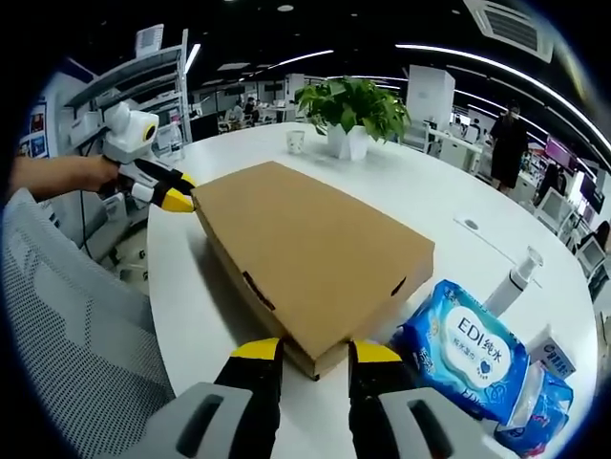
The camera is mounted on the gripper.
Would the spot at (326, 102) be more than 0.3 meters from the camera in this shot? yes
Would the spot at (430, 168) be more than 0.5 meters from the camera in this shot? yes
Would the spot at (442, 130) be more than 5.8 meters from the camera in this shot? no
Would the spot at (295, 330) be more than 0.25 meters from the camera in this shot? no
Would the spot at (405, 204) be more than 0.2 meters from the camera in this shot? yes
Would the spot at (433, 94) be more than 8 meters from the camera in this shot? no
